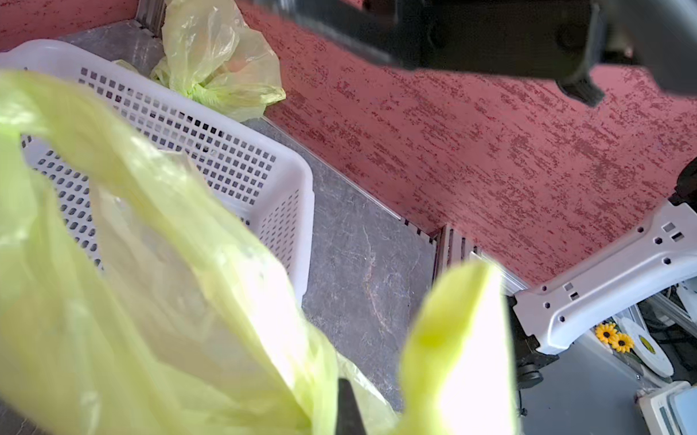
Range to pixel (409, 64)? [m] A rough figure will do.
approximately 0.13 meters

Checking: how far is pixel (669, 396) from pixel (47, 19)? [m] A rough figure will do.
approximately 1.16 meters

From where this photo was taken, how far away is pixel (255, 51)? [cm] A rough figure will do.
approximately 67 centimeters

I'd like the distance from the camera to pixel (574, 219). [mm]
approximately 743 millimeters

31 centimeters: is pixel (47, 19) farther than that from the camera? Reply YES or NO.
YES

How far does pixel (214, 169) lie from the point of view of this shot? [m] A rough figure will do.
approximately 0.51 meters

